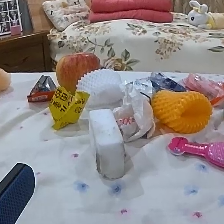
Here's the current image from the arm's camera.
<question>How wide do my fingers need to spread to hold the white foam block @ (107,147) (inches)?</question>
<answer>1.2 inches</answer>
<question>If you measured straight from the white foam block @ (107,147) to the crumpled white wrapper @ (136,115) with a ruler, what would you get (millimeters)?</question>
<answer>77 millimeters</answer>
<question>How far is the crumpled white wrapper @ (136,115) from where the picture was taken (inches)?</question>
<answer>11.5 inches</answer>
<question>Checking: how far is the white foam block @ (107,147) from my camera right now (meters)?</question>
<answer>0.225 meters</answer>
